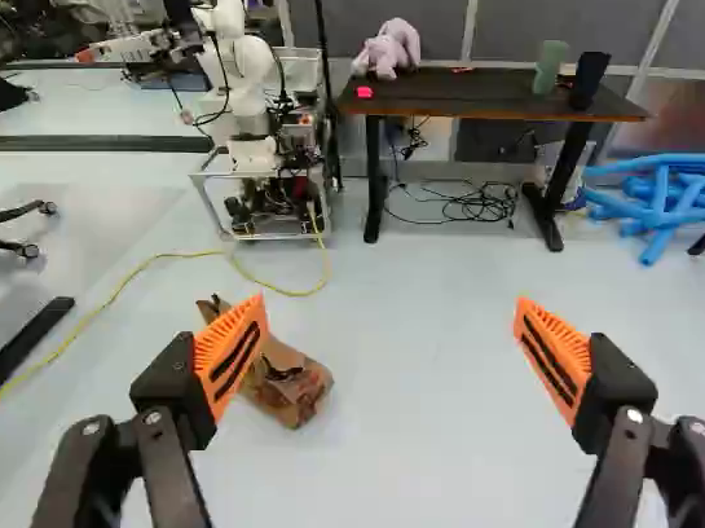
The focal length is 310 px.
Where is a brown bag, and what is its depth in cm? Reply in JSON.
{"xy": [285, 383], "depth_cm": 72.6}
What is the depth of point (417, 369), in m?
1.030
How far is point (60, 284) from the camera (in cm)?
127.7
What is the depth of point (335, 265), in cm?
138.2
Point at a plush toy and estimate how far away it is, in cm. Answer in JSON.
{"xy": [395, 47], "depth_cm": 130.9}
